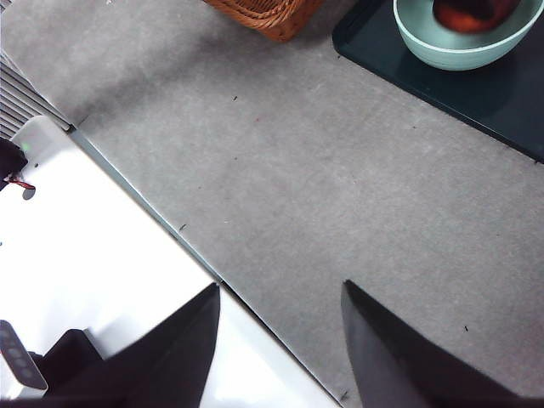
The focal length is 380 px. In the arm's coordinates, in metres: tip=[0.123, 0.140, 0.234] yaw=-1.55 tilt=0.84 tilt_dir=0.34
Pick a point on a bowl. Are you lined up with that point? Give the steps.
Bowl: at (462, 38)
Spot straight below the gripper: (364, 343)
Offset right in the image ≈ 0.117 m
Offset up in the image ≈ 0.277 m
Image right, in the arm's axes = (cos(yaw), sin(yaw)) = (cos(-1.55), sin(-1.55)) = (0.021, -1.000)
Image up, in the arm's axes = (-sin(yaw), cos(yaw)) = (1.000, 0.021)
Move = offset right × image right + offset up × image up = 0.117 × (0.021, -1.000) + 0.277 × (1.000, 0.021) = (0.279, -0.111) m
New position = tip + move = (0.123, 0.140) + (0.279, -0.111) = (0.402, 0.029) m
Distance to move = √(0.279² + (-0.111)²) = 0.300 m
Lined up (within 0.02 m)? 0.300 ≥ 0.02, so no
